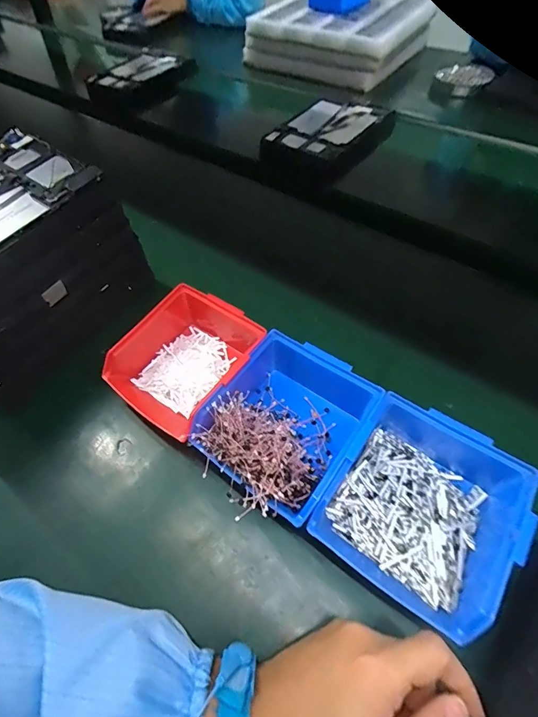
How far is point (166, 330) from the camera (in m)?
0.377
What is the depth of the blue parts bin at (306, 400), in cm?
35.1
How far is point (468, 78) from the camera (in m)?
0.794
